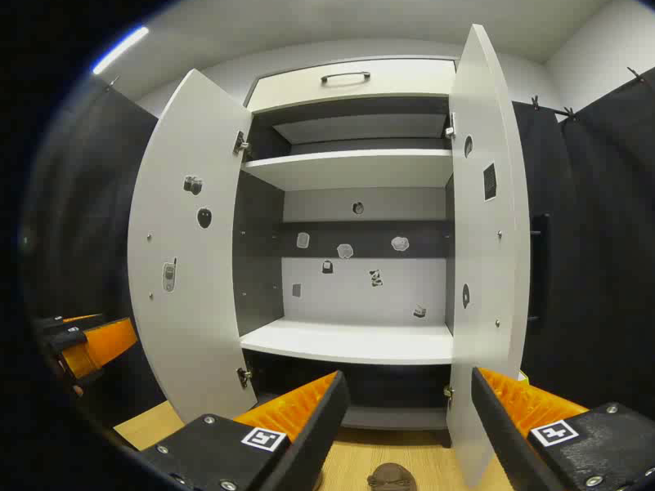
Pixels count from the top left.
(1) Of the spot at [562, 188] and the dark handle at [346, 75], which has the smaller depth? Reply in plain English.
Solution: From the camera's viewpoint, the closer of the spot at [562, 188] and the dark handle at [346, 75] is the dark handle at [346, 75].
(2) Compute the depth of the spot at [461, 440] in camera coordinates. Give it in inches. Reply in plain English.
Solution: Seen from the camera, the spot at [461, 440] lies at a depth of 11.5 inches.
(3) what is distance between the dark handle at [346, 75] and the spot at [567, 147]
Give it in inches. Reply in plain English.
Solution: The distance from the dark handle at [346, 75] to the spot at [567, 147] is 46.5 inches.
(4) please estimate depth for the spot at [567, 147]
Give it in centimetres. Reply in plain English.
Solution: The spot at [567, 147] lies at roughly 82.4 centimetres from the camera.
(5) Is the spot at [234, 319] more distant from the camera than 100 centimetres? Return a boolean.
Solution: false
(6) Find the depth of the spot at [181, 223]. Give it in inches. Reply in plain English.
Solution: Seen from the camera, the spot at [181, 223] lies at a depth of 17.6 inches.
